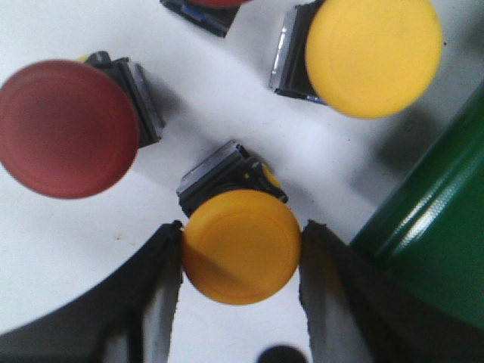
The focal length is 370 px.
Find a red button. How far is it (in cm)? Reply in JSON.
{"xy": [69, 131], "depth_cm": 10.1}
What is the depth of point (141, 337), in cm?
6.7
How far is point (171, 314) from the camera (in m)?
0.10
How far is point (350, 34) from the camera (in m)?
0.10
